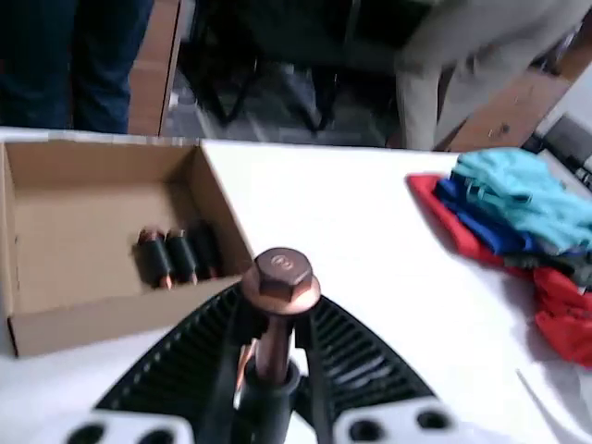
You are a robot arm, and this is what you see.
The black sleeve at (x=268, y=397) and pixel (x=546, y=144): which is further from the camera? Pixel (x=546, y=144)
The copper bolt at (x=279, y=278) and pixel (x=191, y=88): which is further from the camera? Pixel (x=191, y=88)
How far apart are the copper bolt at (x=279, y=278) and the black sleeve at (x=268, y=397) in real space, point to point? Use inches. 1.5 in
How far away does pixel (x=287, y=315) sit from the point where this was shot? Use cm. 11.0 cm
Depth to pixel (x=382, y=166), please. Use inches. 21.7 in
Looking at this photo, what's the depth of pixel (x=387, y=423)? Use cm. 7.4 cm
